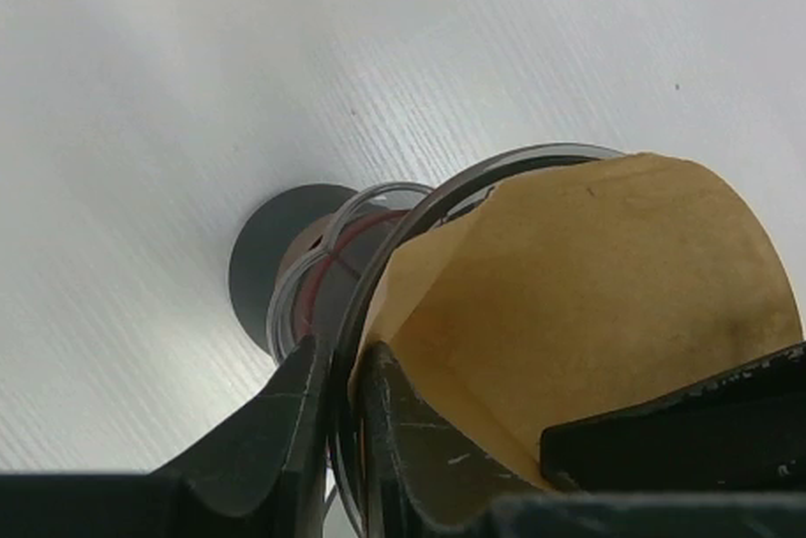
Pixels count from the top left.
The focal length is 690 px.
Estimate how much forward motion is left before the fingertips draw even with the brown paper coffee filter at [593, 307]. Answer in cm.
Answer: 2.3 cm
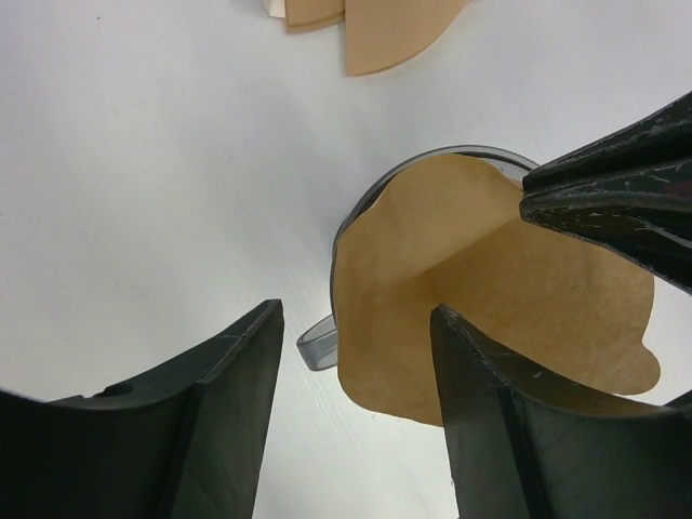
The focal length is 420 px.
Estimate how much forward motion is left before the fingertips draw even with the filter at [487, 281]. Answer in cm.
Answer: 3.2 cm
